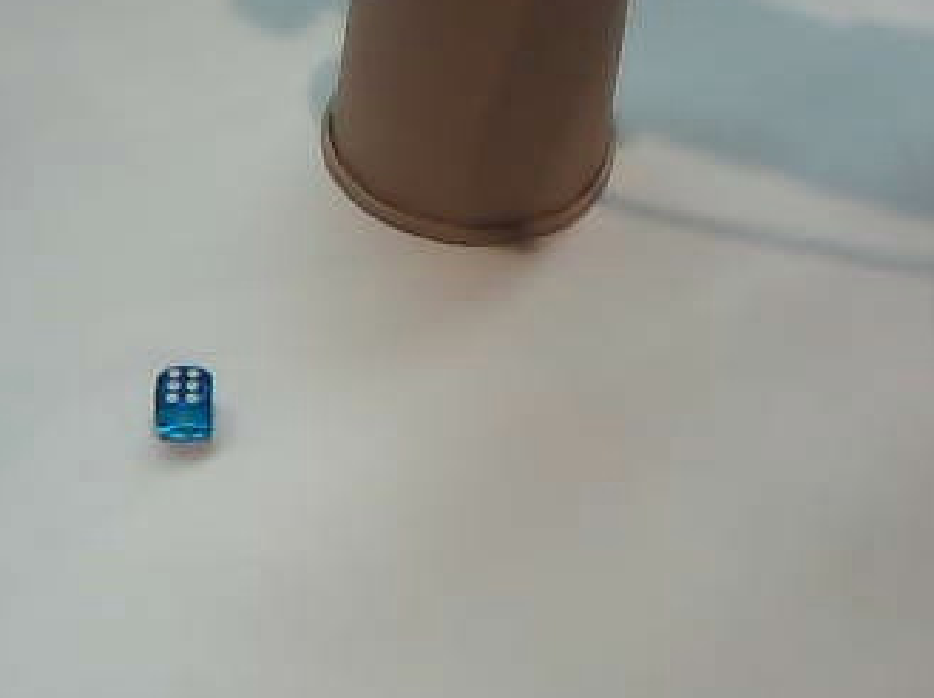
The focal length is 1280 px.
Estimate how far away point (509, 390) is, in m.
0.279
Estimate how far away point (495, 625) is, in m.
0.246
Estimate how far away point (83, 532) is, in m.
0.256
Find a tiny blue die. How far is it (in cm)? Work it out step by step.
Position in the image: (183, 384)
Opposite edges: (183, 367), (183, 444)
Size in the image = 444 - 367 = 77 px
Actual size ≈ 1.6 cm
Depth = focal length × actual size / size in the image = 1280 × 1.6 / 77 = 26.6 cm
